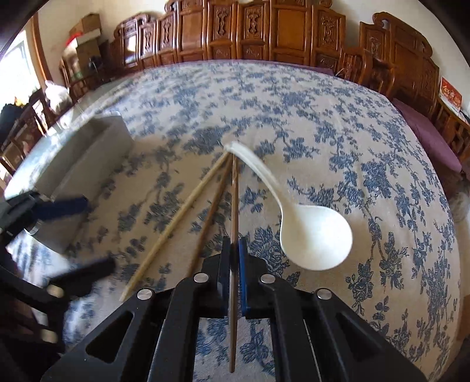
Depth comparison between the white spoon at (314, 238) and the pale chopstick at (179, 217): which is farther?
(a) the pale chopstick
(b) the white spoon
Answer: a
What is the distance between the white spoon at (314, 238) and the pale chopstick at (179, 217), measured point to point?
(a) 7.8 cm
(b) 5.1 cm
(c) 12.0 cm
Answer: c
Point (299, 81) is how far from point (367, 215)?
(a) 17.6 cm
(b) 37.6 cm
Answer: b
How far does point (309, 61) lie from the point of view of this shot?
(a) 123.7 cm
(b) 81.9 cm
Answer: b
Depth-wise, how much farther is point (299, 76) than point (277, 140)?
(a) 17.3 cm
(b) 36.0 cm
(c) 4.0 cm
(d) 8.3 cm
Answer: a
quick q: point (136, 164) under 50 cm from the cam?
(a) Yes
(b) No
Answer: a
